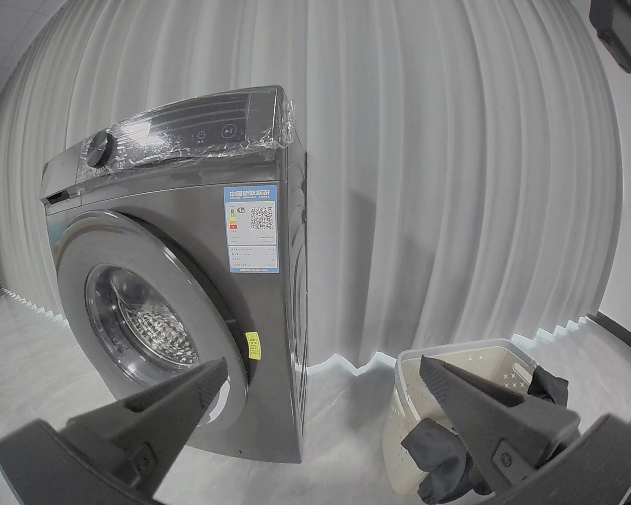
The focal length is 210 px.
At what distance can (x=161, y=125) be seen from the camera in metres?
0.21

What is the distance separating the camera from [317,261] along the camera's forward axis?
0.70m

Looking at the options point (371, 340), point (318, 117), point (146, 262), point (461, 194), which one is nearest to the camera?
point (146, 262)

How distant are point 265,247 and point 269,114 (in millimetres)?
160

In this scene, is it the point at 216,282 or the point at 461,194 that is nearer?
the point at 216,282

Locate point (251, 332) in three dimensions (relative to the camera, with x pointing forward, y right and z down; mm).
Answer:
(289, -94, 118)

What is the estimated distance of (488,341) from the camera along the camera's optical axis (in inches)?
17.36

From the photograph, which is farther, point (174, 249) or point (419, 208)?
point (419, 208)

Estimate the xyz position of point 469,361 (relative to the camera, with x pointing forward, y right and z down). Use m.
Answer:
(0.451, 0.430, 0.304)

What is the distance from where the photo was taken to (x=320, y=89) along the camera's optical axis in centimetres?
54.5

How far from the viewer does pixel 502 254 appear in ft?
2.21

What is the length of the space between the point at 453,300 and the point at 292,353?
2.382 feet

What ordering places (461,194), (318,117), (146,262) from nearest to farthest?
(146,262)
(318,117)
(461,194)

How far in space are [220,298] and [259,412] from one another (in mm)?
266

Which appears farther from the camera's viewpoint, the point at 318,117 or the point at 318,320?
the point at 318,320

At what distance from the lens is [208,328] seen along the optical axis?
24.7 cm

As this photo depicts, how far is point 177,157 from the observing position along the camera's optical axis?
0.22 m

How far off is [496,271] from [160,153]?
1.09 metres

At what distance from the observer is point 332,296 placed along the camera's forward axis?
0.78 meters

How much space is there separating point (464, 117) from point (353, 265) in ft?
2.27

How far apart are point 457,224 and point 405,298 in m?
0.35

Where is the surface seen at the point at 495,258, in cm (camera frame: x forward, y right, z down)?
(69.5, 74.8, 2.2)

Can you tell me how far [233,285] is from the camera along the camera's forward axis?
271 mm
